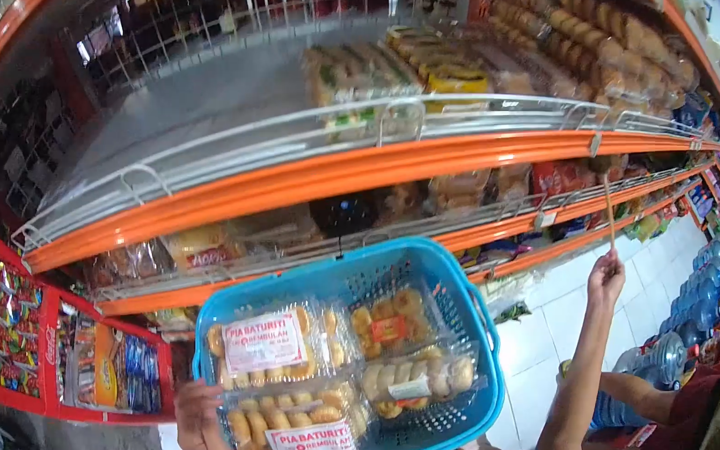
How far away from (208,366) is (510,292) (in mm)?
849

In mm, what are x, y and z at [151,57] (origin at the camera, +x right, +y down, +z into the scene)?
(-476, -389, 424)

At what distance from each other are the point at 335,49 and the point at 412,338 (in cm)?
40.3

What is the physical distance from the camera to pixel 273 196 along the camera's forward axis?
24.3cm

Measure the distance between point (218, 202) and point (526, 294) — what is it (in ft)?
3.14

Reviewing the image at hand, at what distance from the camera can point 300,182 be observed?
0.24 m

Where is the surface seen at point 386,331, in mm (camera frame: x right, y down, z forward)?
(42, 168, 424)

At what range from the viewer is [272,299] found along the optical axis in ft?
1.31

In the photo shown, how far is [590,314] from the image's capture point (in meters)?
0.31

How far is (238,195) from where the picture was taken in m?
0.23

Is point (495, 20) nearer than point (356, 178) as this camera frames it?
No

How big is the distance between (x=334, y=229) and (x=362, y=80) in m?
0.21

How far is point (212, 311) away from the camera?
0.35 m

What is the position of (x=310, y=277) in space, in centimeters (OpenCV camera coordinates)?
(-6.9, 7.4, 39.0)

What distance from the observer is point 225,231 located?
0.33 metres

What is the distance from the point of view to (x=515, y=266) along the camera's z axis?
0.77m

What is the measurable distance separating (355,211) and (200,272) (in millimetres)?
243

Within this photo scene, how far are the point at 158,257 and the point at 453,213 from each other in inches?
17.86

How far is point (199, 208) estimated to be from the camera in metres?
0.23
